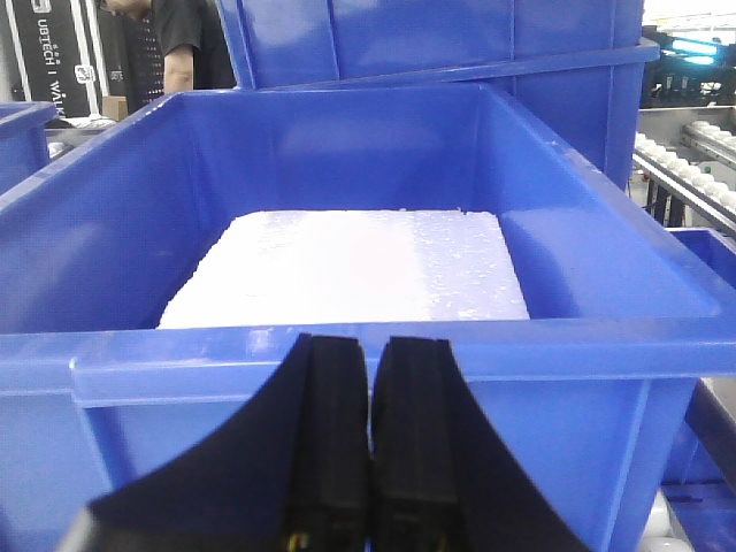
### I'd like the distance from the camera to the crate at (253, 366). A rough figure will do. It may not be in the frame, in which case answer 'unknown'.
Around 189 mm.

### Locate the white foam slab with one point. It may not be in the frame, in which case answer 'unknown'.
(345, 265)

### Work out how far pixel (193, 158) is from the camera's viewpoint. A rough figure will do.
Around 630 mm.

